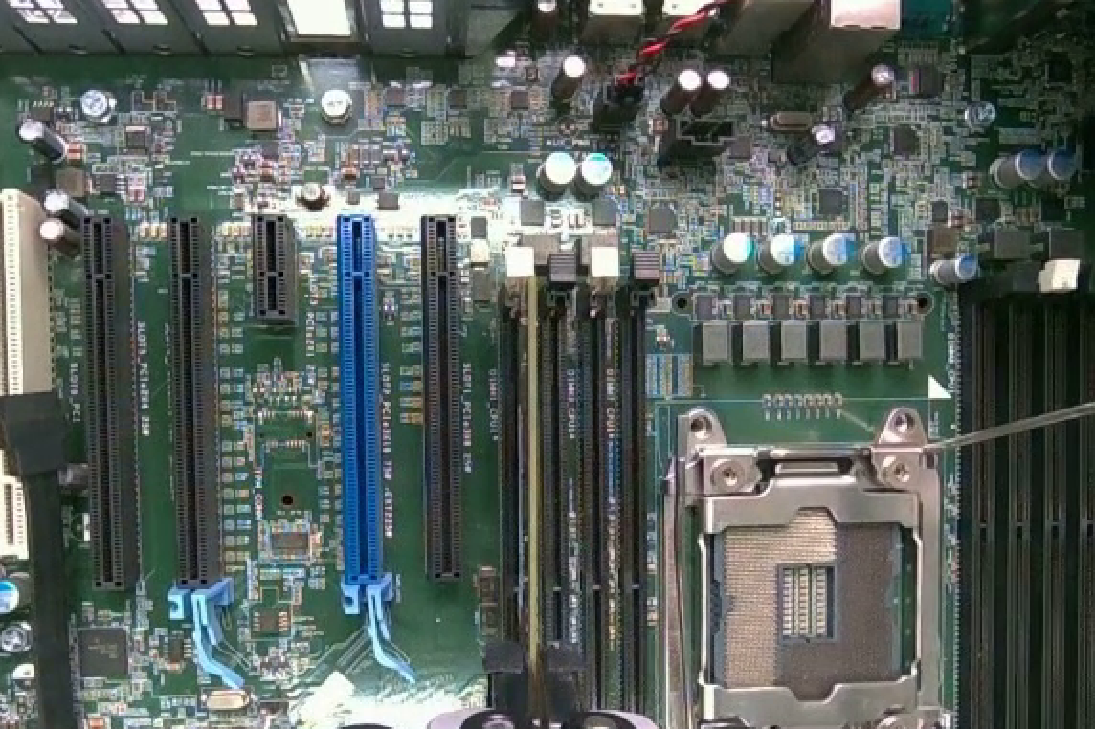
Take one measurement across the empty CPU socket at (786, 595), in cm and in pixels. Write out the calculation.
True span ≈ 7.1 cm
Edge pixels: (682, 595), (938, 595)
Span in the image = 938 − 682 = 256 px
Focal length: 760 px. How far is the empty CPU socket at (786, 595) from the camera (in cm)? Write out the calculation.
Distance from the camera = focal length × true span / span in the image = 760 × 7.1 / 256 = 21.1 cm
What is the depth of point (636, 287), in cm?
18.0
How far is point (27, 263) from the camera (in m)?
0.175
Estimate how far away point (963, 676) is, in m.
0.204
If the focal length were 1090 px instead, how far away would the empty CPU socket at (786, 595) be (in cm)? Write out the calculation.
Distance from the camera = focal length × true span / span in the image = 1090 × 7.1 / 256 = 30.2 cm
